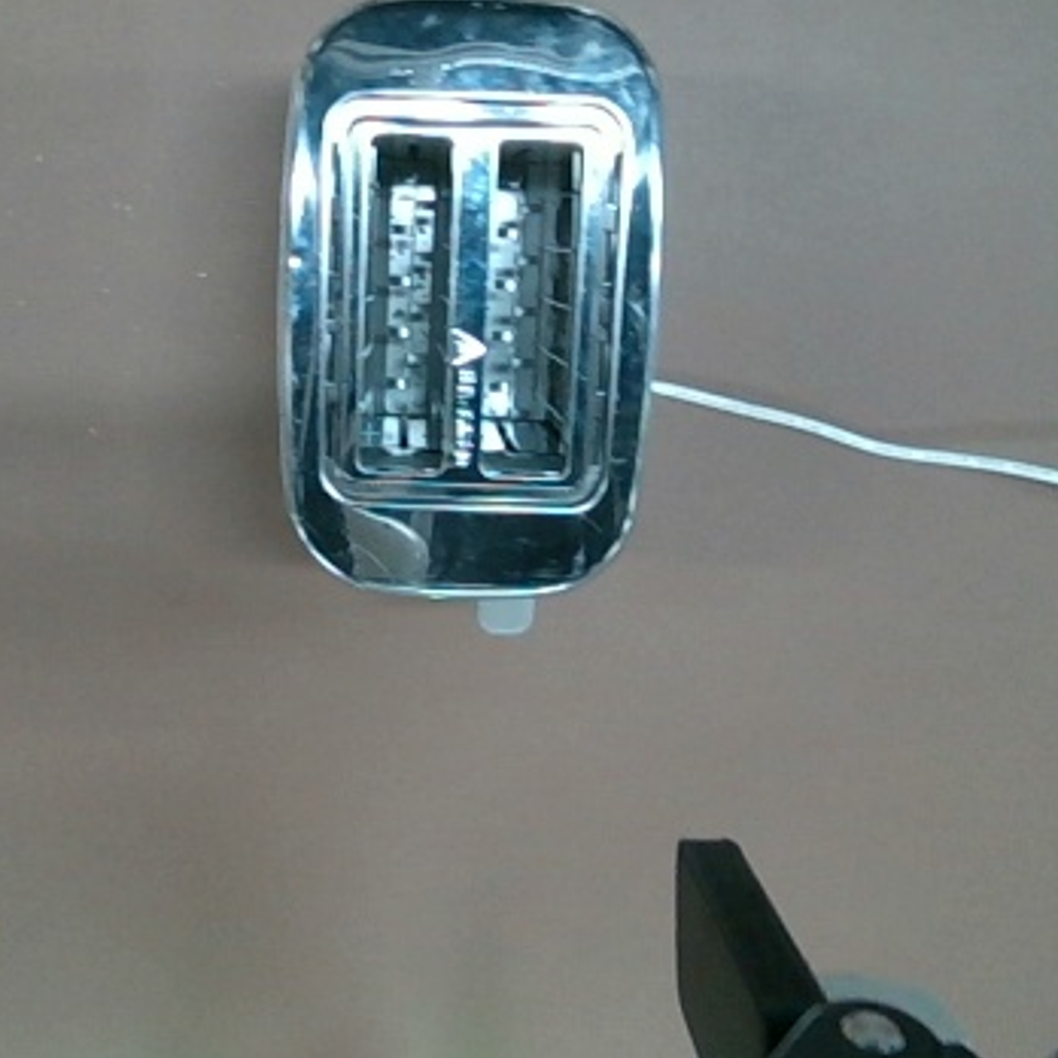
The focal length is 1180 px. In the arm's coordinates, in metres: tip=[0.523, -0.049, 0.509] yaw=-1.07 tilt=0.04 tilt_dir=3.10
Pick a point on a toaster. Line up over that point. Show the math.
Toaster: pixel (469, 332)
Where the gripper would land: (393, 448)
Error right in the image ≈ 0.033 m
Error up in the image ≈ 0.052 m
Image right, in the arm's axes = (cos(yaw), sin(yaw)) = (cos(-1.07), sin(-1.07)) = (0.480, -0.877)
Image up, in the arm's axes = (-sin(yaw), cos(yaw)) = (0.877, 0.480)
Move = error right · image right + error up · image up = 0.033 · (0.480, -0.877) + 0.052 · (0.877, 0.480) = (0.061, -0.004) m
Target = tip + move = (0.523, -0.049) + (0.061, -0.004) = (0.584, -0.053) m
Length of the move = √(0.061² + (-0.004)²) = 0.061 m
Lined up already (within 0.02 m)? 0.061 ≥ 0.02, so no
